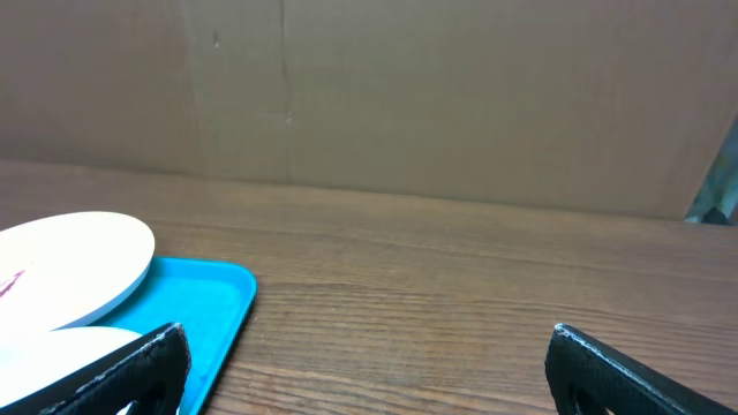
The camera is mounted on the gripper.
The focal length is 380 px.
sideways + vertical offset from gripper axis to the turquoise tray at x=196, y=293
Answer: It's 17.2 cm to the left and 16.5 cm down.
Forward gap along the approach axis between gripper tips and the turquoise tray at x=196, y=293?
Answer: 23.3 cm from the fingertips.
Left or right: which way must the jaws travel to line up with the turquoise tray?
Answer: From what I can see, left.
